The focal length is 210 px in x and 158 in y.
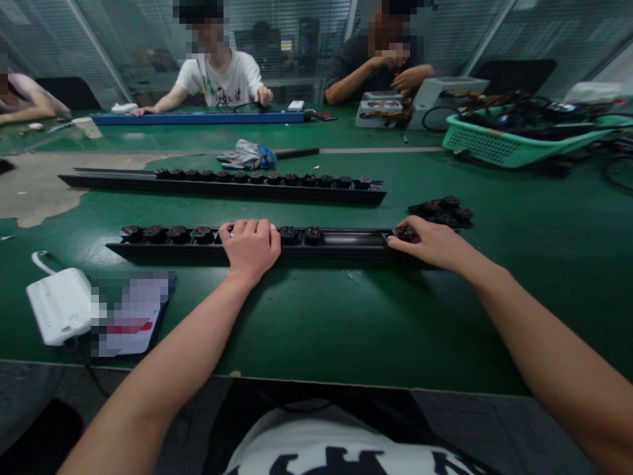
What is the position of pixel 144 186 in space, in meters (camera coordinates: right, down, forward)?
(-0.474, -0.188, 0.501)

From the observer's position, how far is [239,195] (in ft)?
1.639

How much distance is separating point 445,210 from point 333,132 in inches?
27.13

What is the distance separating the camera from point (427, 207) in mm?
479

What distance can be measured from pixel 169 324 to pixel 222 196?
39.0 centimetres

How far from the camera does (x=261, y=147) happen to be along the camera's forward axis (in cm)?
67.0

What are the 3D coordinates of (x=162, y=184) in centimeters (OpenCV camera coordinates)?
(-42.6, -19.5, 51.2)

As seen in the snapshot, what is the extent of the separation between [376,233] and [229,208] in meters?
0.334

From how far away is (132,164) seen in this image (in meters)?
0.612

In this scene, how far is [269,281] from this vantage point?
1.075 feet

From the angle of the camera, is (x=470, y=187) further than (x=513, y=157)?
No

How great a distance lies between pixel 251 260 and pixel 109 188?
22.22 inches

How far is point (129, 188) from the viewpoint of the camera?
19.32 inches

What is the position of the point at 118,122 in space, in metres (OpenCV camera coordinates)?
(-0.915, -0.712, 0.836)

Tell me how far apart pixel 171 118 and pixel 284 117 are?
51.8cm

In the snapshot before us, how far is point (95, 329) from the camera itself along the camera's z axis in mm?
211

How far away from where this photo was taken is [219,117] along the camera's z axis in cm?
89.8

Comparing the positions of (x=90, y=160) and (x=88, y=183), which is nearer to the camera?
(x=88, y=183)

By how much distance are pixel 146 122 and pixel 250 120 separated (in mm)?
489

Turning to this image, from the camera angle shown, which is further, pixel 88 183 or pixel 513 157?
pixel 513 157

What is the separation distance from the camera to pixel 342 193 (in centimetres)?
52.1
